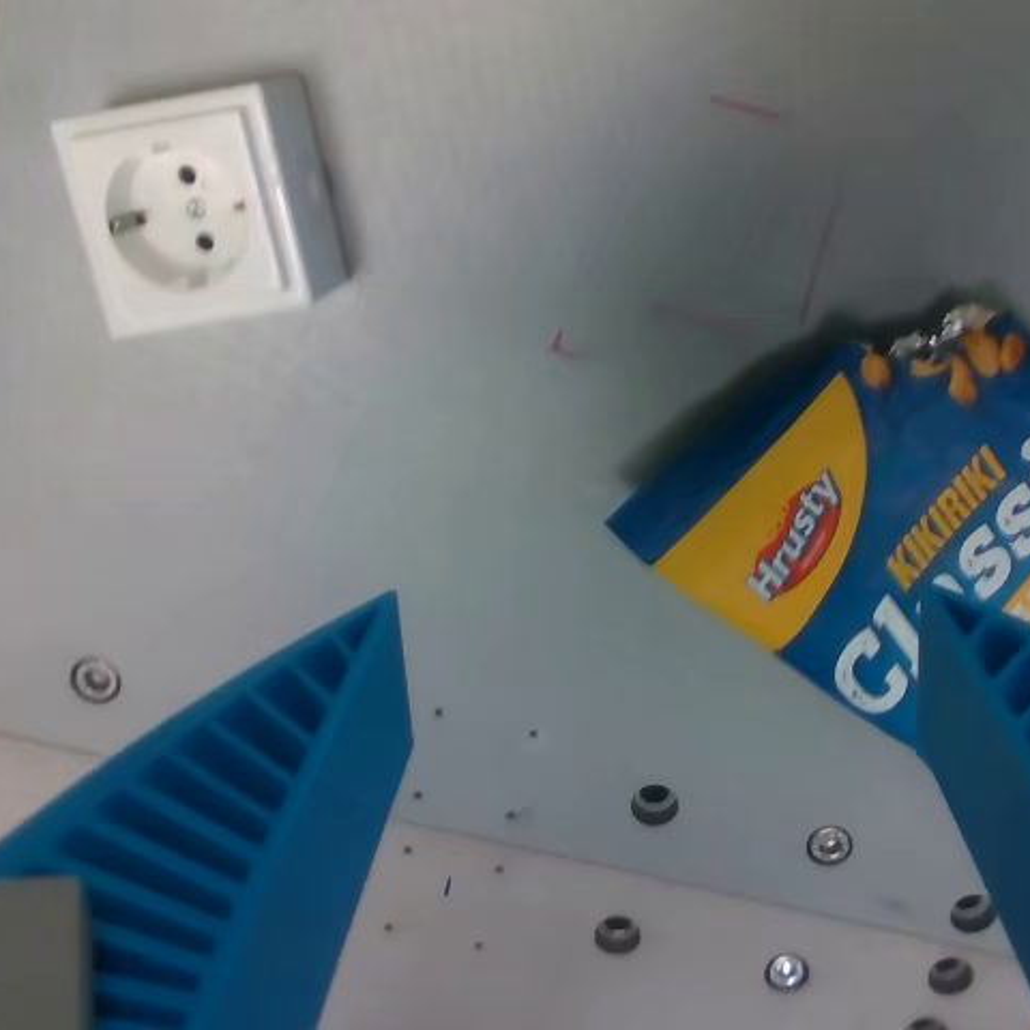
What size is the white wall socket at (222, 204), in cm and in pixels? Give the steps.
Actual size ~ 7.2 cm
Opposite edges: (83, 234), (326, 183)
Size in the image = sqrt((326 - 83)**2 + (234 - 183)**2) = 248 px
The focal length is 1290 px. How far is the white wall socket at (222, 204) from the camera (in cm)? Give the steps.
Depth = focal length * actual size / size in the image = 1290 * 7.2 / 248 = 37.5 cm
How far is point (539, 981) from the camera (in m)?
0.526
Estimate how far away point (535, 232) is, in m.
0.420
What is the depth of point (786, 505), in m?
0.421
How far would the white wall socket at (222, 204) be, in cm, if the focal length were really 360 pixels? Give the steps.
Depth = focal length * actual size / size in the image = 360 * 7.2 / 248 = 10.5 cm
